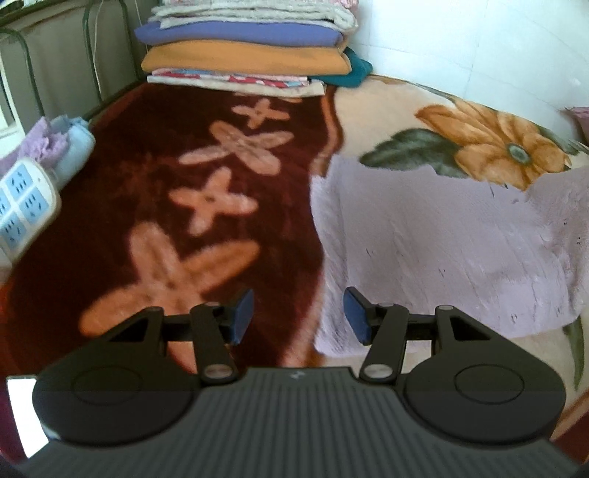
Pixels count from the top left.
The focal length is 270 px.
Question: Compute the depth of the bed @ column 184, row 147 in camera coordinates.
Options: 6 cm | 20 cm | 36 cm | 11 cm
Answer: 36 cm

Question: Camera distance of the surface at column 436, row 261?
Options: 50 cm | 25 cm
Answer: 25 cm

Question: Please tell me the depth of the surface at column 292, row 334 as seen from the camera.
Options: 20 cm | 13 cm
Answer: 20 cm

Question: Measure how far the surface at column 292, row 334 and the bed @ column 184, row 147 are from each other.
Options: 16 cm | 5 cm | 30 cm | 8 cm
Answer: 30 cm

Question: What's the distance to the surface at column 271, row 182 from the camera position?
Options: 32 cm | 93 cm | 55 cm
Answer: 32 cm

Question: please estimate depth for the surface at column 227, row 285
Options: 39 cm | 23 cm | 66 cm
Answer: 23 cm

